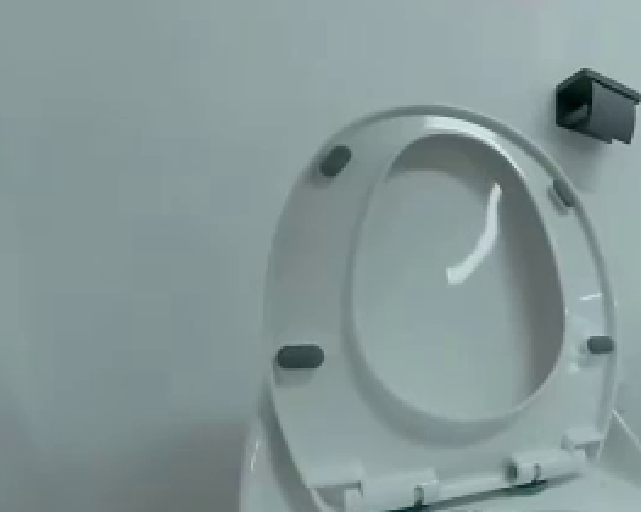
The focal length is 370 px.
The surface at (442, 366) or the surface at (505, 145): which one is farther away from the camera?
The surface at (505, 145)
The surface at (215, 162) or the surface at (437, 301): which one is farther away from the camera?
The surface at (215, 162)
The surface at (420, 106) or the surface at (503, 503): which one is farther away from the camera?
The surface at (420, 106)
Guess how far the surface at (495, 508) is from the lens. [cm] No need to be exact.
Approximately 27 cm
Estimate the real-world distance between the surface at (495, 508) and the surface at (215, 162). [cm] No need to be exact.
Approximately 66 cm
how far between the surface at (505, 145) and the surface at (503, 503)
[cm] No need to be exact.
Approximately 39 cm
